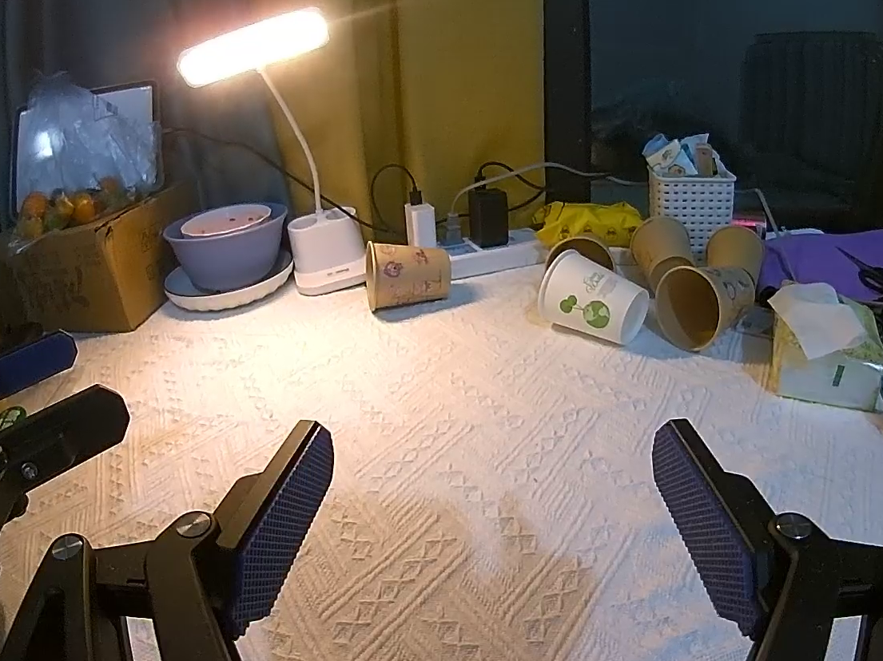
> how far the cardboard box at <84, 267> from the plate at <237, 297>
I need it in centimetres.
19.9
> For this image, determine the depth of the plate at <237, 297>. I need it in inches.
20.0
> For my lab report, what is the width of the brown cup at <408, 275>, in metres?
0.059
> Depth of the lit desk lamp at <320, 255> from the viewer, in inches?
23.1
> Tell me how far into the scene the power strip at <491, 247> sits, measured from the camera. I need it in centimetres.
60.8
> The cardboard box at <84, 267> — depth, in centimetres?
41.4
